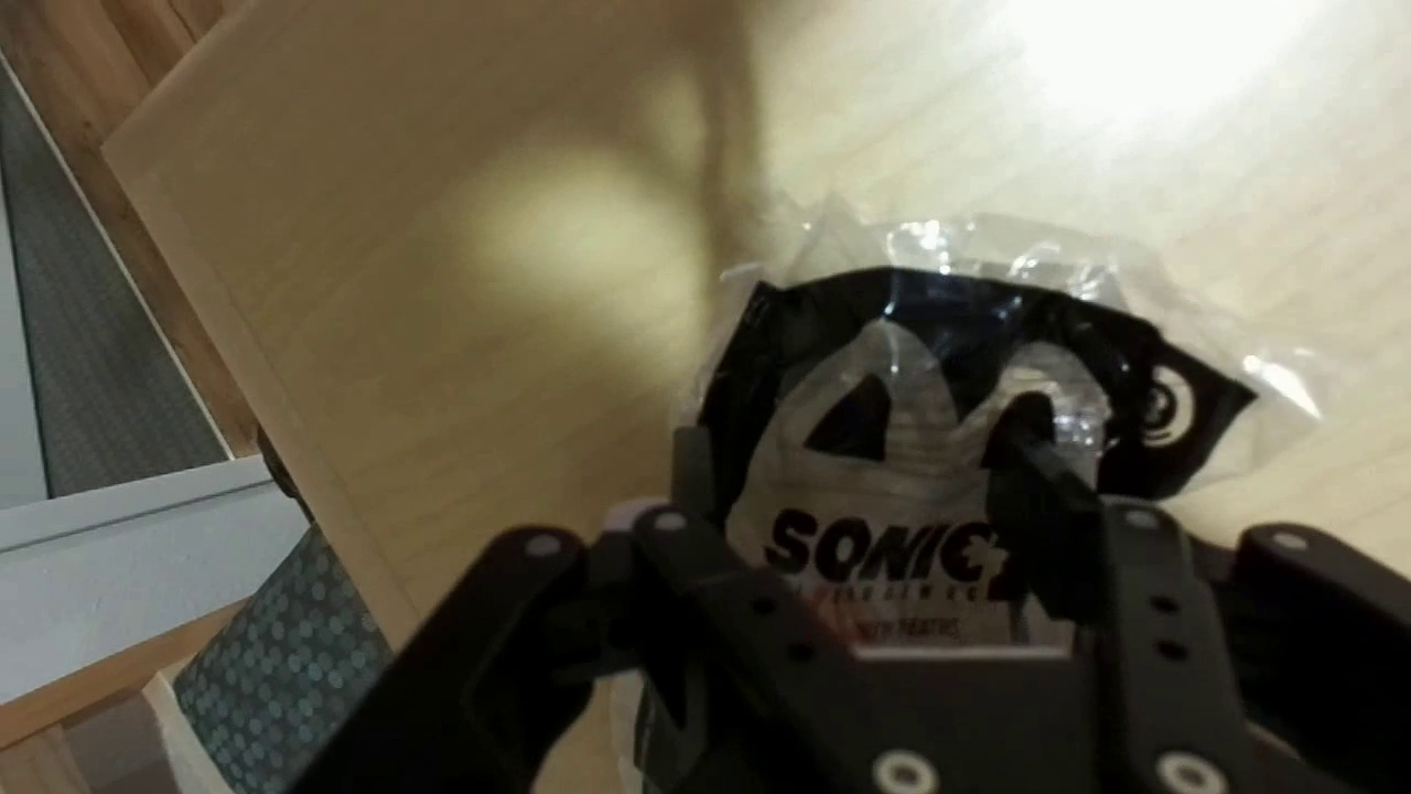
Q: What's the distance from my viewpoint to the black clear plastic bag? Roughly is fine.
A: The camera sees the black clear plastic bag at a depth of 0.16 meters.
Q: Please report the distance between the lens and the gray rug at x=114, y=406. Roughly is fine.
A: The depth at the gray rug at x=114, y=406 is 1.31 meters.
